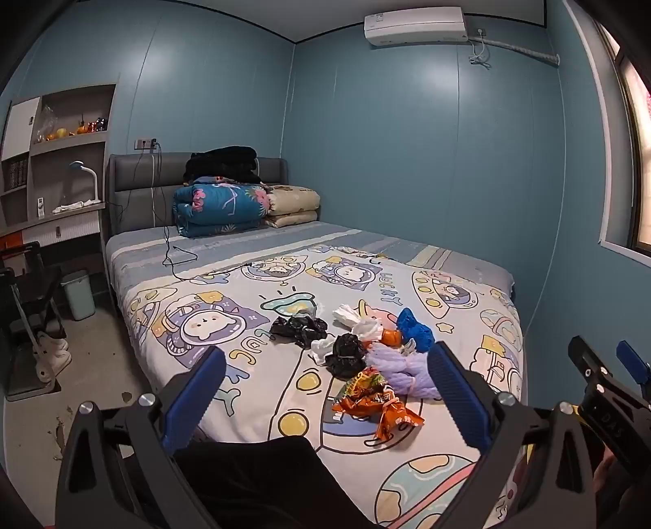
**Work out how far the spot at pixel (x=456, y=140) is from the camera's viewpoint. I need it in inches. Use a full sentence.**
Measured from the camera, the spot at pixel (x=456, y=140) is 58.1 in away.

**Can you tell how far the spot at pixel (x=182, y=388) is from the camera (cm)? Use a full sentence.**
Along the camera's viewing axis, the spot at pixel (x=182, y=388) is 7.8 cm out.

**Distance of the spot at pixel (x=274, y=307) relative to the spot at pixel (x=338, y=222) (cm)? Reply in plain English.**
Straight-line distance, the spot at pixel (x=338, y=222) to the spot at pixel (x=274, y=307): 176.2 cm.

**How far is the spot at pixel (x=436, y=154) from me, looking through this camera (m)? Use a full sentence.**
Seen from the camera, the spot at pixel (x=436, y=154) lies at a depth of 1.600 m.

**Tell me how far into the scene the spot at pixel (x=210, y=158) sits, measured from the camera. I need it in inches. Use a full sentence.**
From the lens, the spot at pixel (x=210, y=158) is about 58.3 in away.

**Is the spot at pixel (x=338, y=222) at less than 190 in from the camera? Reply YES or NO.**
YES.

